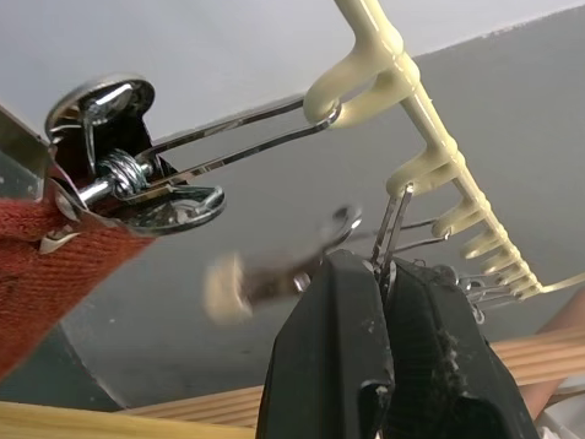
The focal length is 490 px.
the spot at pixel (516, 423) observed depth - 59 mm
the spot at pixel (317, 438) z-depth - 60 mm
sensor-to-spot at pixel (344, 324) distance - 68 mm
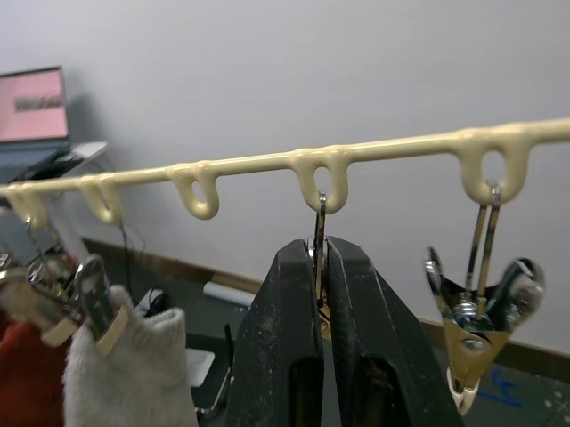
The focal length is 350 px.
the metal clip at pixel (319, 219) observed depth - 106 mm
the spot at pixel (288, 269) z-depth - 80 mm
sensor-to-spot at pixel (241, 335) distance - 68 mm
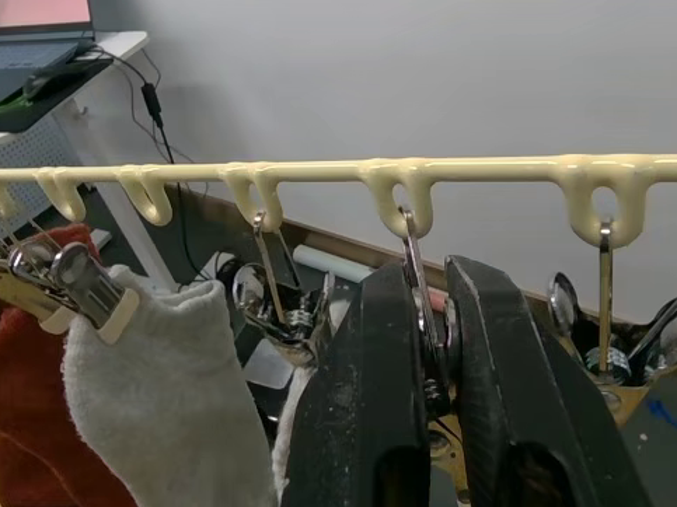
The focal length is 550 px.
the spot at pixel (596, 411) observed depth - 64 mm
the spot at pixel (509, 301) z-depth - 79 mm
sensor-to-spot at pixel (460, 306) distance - 85 mm
